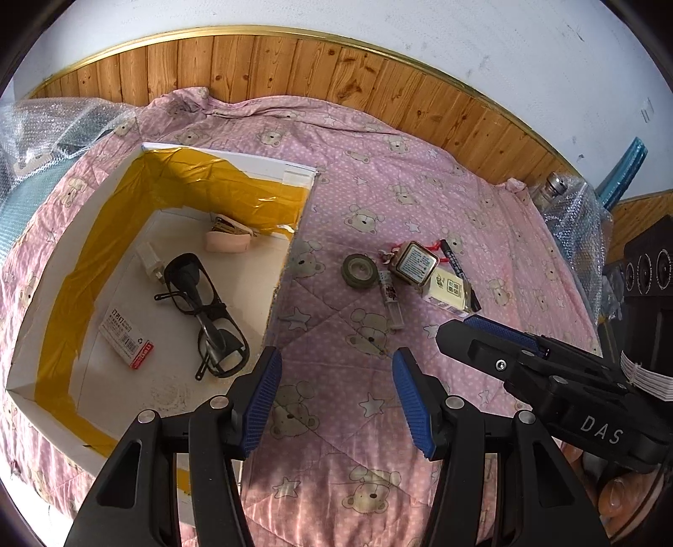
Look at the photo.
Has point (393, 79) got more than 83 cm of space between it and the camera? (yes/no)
no
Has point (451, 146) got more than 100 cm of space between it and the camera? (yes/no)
no
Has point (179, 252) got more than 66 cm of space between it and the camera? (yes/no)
no
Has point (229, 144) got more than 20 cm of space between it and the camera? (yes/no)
yes
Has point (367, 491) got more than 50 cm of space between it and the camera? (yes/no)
no
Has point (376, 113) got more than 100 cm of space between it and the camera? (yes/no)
no
